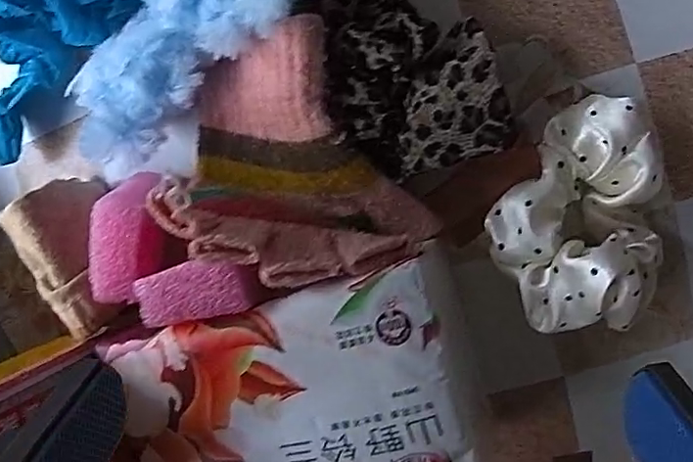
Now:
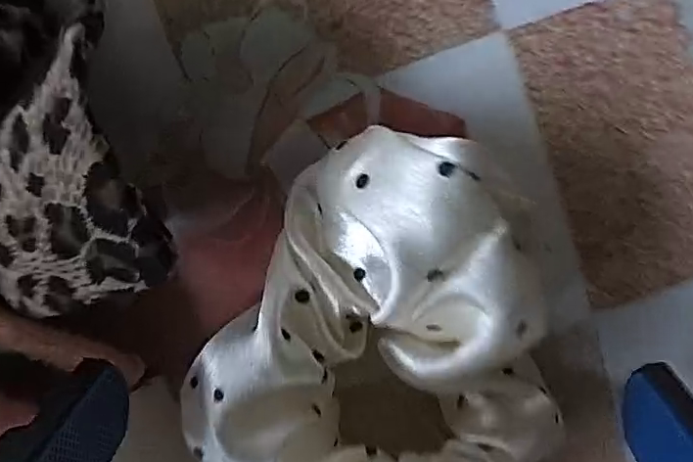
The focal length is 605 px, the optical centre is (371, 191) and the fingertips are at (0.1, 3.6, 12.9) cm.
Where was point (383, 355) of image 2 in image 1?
[584, 202]
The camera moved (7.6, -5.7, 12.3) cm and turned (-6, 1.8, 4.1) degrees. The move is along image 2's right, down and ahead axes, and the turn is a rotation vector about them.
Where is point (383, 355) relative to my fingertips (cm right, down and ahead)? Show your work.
Same point in image 1: (584, 202)
Lens distortion: small
Corrected for the turn = (584, 202) rotated by (6, -1.8, -4.1) degrees = (562, 124)
Disparity in y = 124 - 355 = -231 px
Pixels from centre = 124 - 191 = -67 px
Depth = (focal length * move down - pixels from centre * move ahead) / disparity = (605 * (-5.7) - (-67) * 12.3) / (-231) = (-3448.5 - (-824.1)) / (-231) = -2624.4 / (-231) = 11.4 cm
Right of the camera = (x - centre x) * depth / focal length = (383 - 371) * 11.4 / 605 = 0.2 cm
Down from the camera = (y - centre y) * depth / focal length = (355 - 191) * 11.4 / 605 = 3.1 cm
From the fingertips = (right, down, depth) - fingertips = (0.2, 3.1, 11.4) - (0.1, 3.6, 12.9) = (0.1, -0.5, -1.5) cm
If I closed now, would that point be between the fingertips? yes
